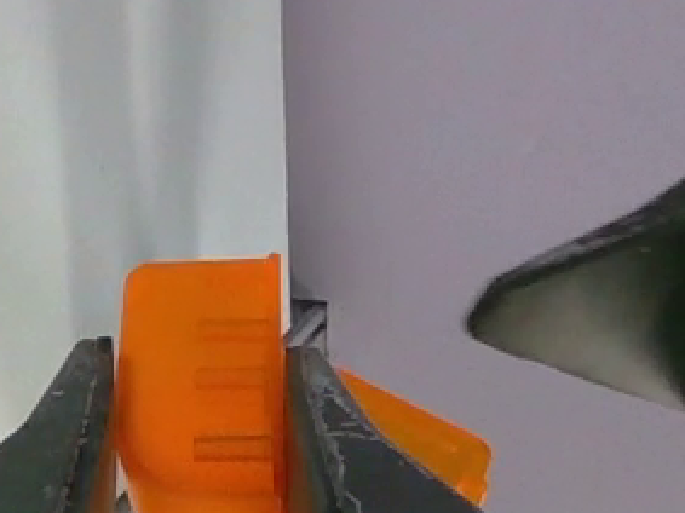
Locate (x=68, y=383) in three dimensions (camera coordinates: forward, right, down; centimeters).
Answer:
(12.2, -3.3, 1.5)

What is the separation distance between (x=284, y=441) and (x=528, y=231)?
2.252 ft

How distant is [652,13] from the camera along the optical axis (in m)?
0.74

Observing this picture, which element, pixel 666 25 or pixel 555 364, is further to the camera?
pixel 666 25

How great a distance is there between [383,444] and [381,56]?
2.344 ft

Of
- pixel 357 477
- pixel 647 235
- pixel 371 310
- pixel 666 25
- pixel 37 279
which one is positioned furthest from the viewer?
pixel 371 310

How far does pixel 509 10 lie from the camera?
0.76 meters

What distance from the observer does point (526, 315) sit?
0.703ft

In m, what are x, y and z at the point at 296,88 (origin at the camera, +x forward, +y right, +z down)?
(0.825, -0.038, -0.133)

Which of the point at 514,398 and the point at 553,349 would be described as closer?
the point at 553,349

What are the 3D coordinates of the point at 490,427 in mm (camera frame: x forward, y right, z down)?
(864, 116, 137)

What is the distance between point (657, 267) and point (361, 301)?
64.2cm

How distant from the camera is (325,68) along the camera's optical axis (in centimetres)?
81.4

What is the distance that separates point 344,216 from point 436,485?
753mm

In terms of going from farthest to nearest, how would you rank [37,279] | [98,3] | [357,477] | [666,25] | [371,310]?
[371,310] > [666,25] > [98,3] > [37,279] > [357,477]

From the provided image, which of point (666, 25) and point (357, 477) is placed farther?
point (666, 25)

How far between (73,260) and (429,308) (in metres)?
0.42

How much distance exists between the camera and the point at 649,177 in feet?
2.52

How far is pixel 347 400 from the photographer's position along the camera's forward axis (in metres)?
0.12

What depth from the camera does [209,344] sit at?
0.472 ft

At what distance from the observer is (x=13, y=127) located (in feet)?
1.38

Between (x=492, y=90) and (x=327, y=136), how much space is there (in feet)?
0.44

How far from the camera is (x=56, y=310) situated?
46.7 centimetres
